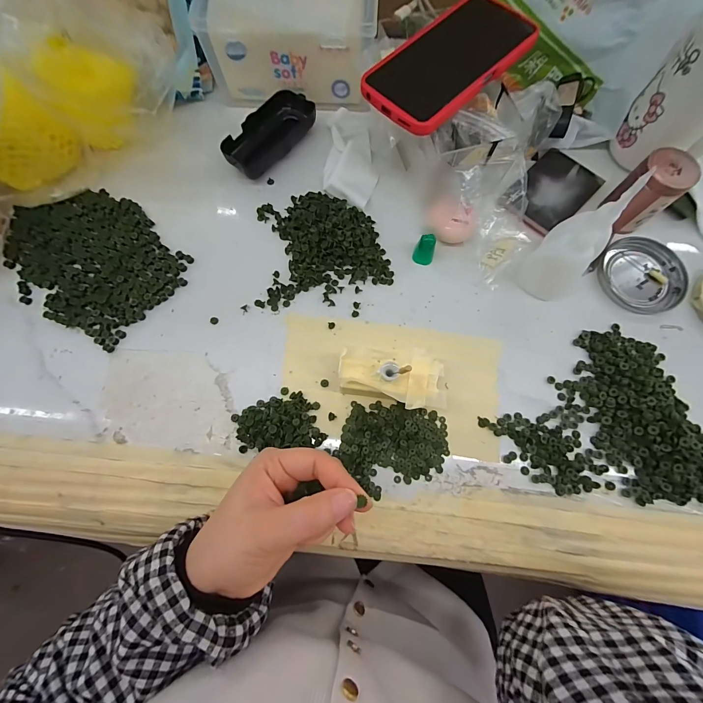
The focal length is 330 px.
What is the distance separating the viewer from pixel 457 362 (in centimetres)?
30.8

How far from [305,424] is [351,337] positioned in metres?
0.090

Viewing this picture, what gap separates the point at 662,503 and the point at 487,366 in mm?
174

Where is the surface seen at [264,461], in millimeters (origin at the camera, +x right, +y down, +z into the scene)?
(-59, 74, 223)

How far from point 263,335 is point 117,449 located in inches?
6.27

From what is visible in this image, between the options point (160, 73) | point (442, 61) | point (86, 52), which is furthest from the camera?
point (442, 61)

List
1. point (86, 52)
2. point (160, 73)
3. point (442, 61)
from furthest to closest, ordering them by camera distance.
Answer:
point (442, 61) → point (160, 73) → point (86, 52)

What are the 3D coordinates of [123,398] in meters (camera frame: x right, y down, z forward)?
(-0.207, 0.043, 0.301)

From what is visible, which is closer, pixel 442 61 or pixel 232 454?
pixel 232 454

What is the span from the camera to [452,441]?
11.34 inches

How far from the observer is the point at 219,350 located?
12.31 inches

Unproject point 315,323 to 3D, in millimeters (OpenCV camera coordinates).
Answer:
(-35, -27, 317)

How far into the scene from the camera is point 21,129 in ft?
0.983

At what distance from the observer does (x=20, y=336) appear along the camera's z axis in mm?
319

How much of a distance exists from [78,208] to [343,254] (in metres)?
0.284

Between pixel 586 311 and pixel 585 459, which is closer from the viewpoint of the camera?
pixel 585 459

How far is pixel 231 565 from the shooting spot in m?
0.194

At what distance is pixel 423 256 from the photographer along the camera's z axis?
12.94 inches

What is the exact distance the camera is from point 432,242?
1.037 feet

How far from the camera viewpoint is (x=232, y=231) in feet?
1.129

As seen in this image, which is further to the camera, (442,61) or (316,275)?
(442,61)

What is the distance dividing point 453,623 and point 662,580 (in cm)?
20.1

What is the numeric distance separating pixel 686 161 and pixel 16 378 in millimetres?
640
